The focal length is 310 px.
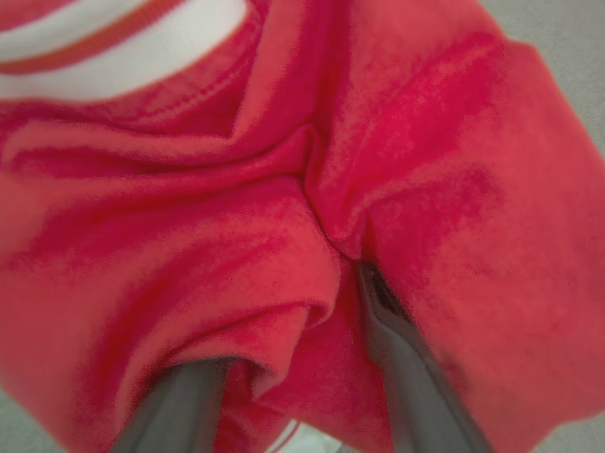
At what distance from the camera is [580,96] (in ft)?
0.580

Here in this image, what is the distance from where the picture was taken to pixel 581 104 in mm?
175

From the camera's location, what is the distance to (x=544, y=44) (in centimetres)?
19.0

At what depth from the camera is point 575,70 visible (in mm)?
184

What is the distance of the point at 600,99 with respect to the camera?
178 mm

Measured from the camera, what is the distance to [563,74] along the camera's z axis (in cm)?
18.2
